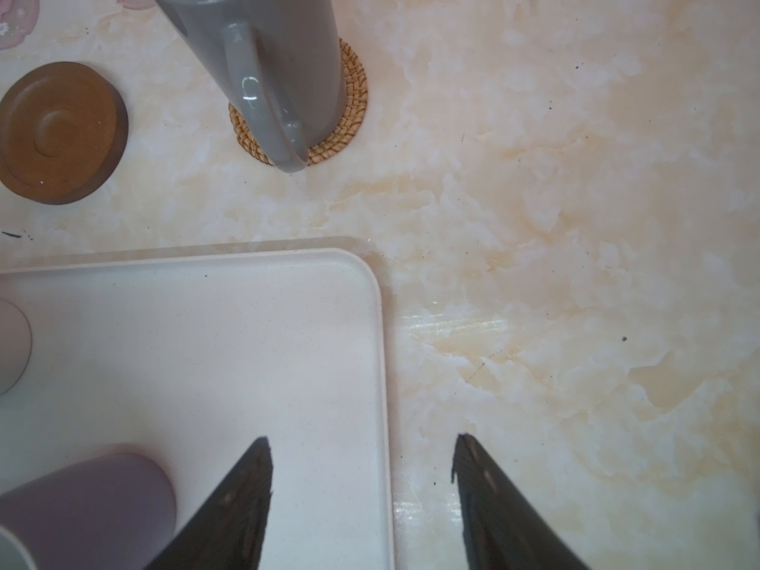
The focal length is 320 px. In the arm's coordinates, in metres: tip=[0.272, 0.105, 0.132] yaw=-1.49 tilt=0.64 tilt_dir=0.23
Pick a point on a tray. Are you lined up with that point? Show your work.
Tray: pixel (192, 355)
Where the gripper would land if it went straight down: (377, 387)
Error right in the picture ≈ -0.131 m
Error up in the picture ≈ 0.019 m
Picture right, in the arm's axes = (cos(yaw), sin(yaw)) = (cos(-1.49), sin(-1.49)) = (0.081, -0.997)
Picture up, in the arm's axes = (-sin(yaw), cos(yaw)) = (0.997, 0.081)
Move = error right × picture right + error up × picture up = -0.131 × (0.081, -0.997) + 0.019 × (0.997, 0.081) = (0.008, 0.132) m
New position = tip + move = (0.272, 0.105) + (0.008, 0.132) = (0.280, 0.237) m
Length of the move = √(0.008² + 0.132²) = 0.132 m
Lined up (within 0.02 m)? 0.132 ≥ 0.02, so no
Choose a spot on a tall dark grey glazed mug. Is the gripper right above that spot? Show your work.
Tall dark grey glazed mug: pixel (264, 46)
Where the gripper would land if it went straight down: (377, 387)
Error right in the picture ≈ -0.044 m
Error up in the picture ≈ 0.152 m
Picture right, in the arm's axes = (cos(yaw), sin(yaw)) = (cos(-1.49), sin(-1.49)) = (0.081, -0.997)
Picture up, in the arm's axes = (-sin(yaw), cos(yaw)) = (0.997, 0.081)
Move = error right × picture right + error up × picture up = -0.044 × (0.081, -0.997) + 0.152 × (0.997, 0.081) = (0.148, 0.056) m
New position = tip + move = (0.272, 0.105) + (0.148, 0.056) = (0.420, 0.161) m
Length of the move = √(0.148² + 0.056²) = 0.158 m
Lined up (within 0.02 m)? 0.158 ≥ 0.02, so no
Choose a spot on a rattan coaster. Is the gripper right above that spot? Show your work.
Rattan coaster: pixel (334, 143)
Where the gripper would land if it went straight down: (377, 387)
Error right in the picture ≈ -0.029 m
Error up in the picture ≈ 0.159 m
Picture right, in the arm's axes = (cos(yaw), sin(yaw)) = (cos(-1.49), sin(-1.49)) = (0.081, -0.997)
Picture up, in the arm's axes = (-sin(yaw), cos(yaw)) = (0.997, 0.081)
Move = error right × picture right + error up × picture up = -0.029 × (0.081, -0.997) + 0.159 × (0.997, 0.081) = (0.156, 0.042) m
New position = tip + move = (0.272, 0.105) + (0.156, 0.042) = (0.428, 0.147) m
Length of the move = √(0.156² + 0.042²) = 0.162 m
Lined up (within 0.02 m)? 0.162 ≥ 0.02, so no
